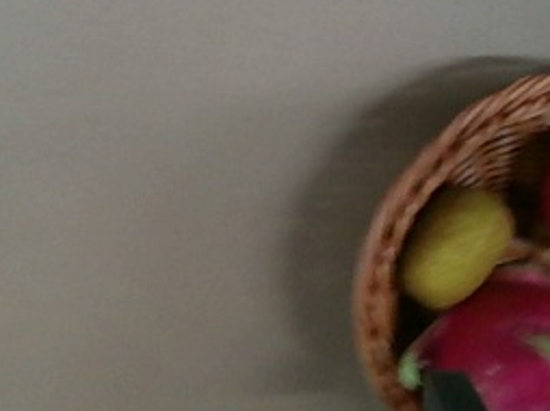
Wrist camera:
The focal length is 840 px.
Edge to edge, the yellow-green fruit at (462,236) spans 4.5 centimetres.
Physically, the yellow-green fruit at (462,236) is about 6.7 centimetres in length.
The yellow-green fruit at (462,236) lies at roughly 42.9 centimetres from the camera.
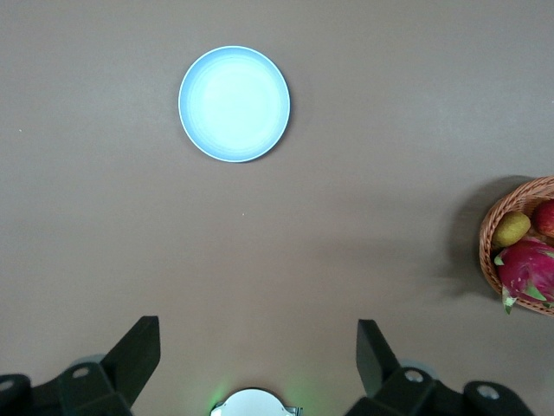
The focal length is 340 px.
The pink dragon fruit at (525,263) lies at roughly 54.8 centimetres from the camera.
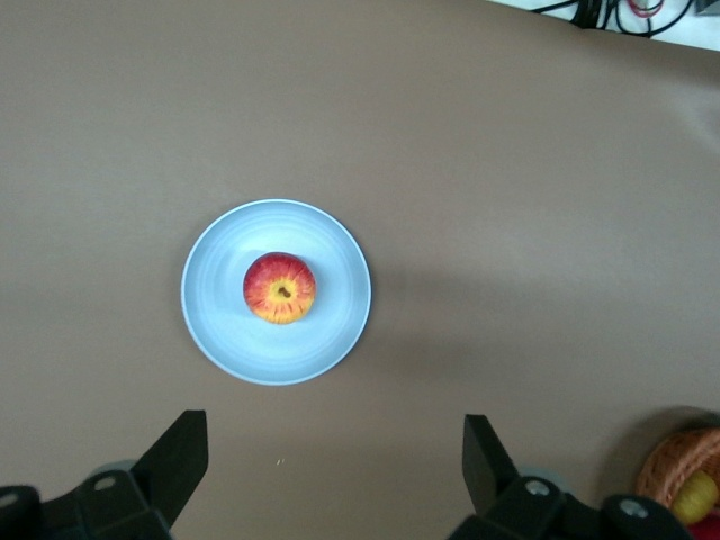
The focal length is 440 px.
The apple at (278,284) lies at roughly 42.0 centimetres from the camera.
